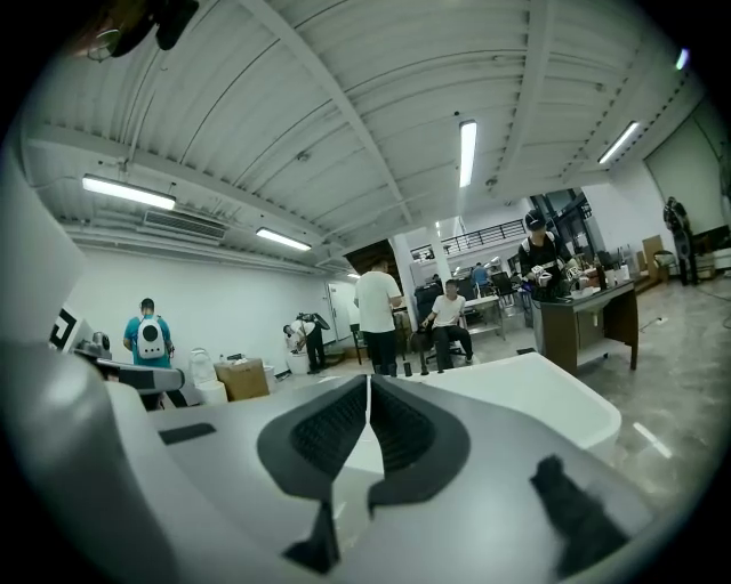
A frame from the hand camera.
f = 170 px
Camera-to-pixel (344, 196) range, in cm? Format: JSON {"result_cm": 264}
Compute the depth of pixel (486, 348) in camera coordinates. (in cm) Format: JSON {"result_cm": 255}
Of pixel (238, 212) and pixel (279, 365), which one is farther from the camera? Format: JSON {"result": "pixel (279, 365)"}
Which is further into the scene, pixel (265, 313) or pixel (495, 175)? Format: JSON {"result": "pixel (265, 313)"}
From the camera, how far is pixel (415, 338), in cm? Format: JSON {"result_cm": 359}
How far is pixel (279, 365) away from pixel (486, 348), in cm? Format: JSON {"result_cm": 427}
